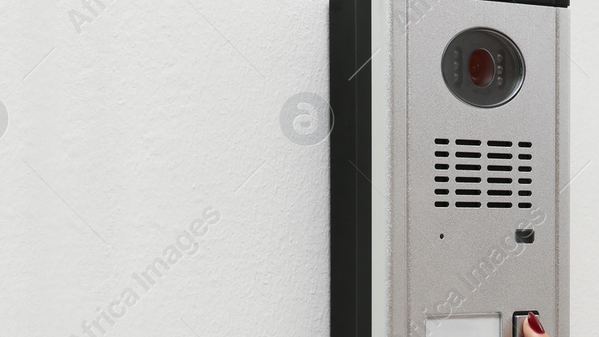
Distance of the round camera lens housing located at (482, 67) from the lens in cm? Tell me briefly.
59.3 cm from the camera.

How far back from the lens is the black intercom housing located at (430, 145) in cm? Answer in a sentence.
It's 57.8 cm away.

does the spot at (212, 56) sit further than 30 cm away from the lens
yes

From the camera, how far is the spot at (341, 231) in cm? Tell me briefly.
Around 59.7 cm.

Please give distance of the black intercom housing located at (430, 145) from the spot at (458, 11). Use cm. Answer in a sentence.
I'd say 6.2 cm.

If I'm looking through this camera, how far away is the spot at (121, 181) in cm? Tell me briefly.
Close to 55.7 cm.

